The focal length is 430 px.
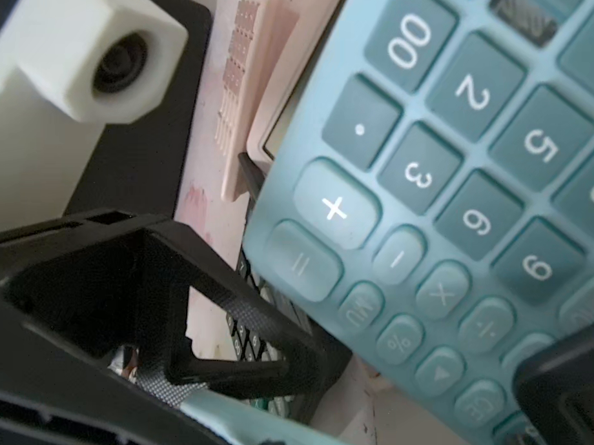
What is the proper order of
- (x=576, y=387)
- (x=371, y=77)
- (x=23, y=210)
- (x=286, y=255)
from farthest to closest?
(x=23, y=210) → (x=286, y=255) → (x=371, y=77) → (x=576, y=387)

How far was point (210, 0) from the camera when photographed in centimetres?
47.7

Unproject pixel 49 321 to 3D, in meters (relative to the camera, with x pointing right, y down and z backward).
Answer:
(-0.068, 0.026, -0.143)

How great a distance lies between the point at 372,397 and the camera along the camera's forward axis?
212 mm

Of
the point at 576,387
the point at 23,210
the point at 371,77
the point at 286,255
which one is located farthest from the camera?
the point at 23,210

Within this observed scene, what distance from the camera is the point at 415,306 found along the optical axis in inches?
4.51

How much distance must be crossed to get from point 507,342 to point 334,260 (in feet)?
0.165

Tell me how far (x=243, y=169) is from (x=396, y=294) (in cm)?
15.7

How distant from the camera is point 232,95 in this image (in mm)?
347

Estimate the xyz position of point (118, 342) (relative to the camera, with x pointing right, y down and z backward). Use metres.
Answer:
(-0.064, 0.042, -0.182)

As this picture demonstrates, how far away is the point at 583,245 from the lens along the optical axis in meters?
0.084

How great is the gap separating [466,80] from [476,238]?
3.4 cm

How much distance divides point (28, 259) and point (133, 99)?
50mm

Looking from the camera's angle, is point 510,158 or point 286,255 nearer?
point 510,158

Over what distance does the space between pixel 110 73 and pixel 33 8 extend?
0.069ft

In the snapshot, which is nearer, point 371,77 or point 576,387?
point 576,387

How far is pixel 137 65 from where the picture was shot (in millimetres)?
137

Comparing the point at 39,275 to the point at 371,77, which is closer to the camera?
the point at 371,77

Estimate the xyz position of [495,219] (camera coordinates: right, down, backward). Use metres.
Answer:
(0.046, -0.001, -0.092)

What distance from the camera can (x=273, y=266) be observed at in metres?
0.132

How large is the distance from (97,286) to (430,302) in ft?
0.357

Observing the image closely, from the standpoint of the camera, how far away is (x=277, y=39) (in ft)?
0.824

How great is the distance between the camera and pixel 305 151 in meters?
0.114
